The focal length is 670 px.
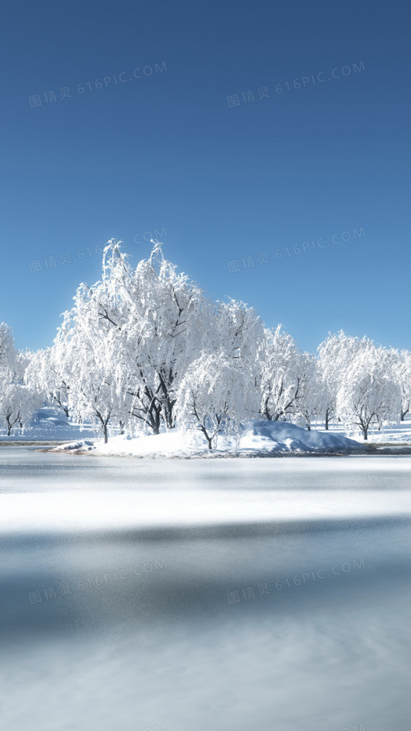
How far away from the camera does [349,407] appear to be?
5531 cm

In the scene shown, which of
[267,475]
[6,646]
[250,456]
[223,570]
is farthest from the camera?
[250,456]

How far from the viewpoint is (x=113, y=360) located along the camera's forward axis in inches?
1229

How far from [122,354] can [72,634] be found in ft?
87.9

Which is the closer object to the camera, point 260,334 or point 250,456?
point 250,456

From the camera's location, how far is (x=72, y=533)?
8781mm

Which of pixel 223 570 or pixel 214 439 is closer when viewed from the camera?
pixel 223 570

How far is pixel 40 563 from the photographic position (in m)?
7.00

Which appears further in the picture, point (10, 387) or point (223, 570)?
point (10, 387)

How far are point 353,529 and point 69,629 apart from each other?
5179mm

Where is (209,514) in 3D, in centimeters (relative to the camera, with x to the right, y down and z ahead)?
(6, 234, 1046)

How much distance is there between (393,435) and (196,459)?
38.4 metres

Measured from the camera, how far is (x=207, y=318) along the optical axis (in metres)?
33.3

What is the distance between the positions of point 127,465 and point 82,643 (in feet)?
65.7

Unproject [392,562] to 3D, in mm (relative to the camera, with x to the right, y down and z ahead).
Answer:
(1947, 2054, 6965)

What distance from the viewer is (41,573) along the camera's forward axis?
21.5ft

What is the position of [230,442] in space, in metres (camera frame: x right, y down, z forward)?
(1.16, 3.61, 31.23)

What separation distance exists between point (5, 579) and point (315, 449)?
27.0m

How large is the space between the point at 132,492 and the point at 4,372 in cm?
5724

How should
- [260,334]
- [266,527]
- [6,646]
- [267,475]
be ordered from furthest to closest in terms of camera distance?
[260,334] → [267,475] → [266,527] → [6,646]

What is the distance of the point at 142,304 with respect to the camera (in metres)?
31.9

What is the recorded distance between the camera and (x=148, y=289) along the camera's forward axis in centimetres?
3198

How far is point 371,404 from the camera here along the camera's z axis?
54.7 m
